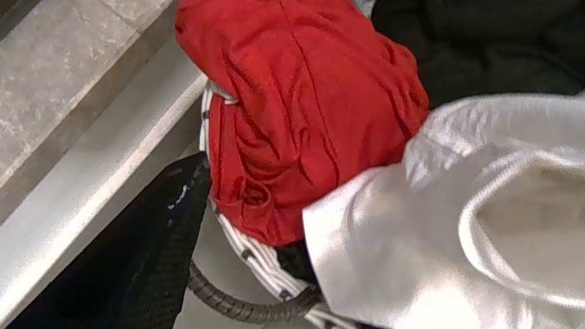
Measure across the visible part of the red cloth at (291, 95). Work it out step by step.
Physical size ≈ 16.1 cm
Endpoints: (211, 113), (416, 67)
Apparent size = √((416 - 211)² + (113 - 67)²) = 210 px
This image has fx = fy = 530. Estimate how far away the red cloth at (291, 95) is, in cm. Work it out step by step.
Distance = focal length × physical size / apparent size = 530 × 16.1 / 210 = 40.6 cm
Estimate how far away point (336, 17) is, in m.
0.388
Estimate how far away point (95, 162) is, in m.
0.573
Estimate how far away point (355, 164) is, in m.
0.374
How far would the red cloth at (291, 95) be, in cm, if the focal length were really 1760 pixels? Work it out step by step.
Distance = focal length × physical size / apparent size = 1760 × 16.1 / 210 = 134.9 cm
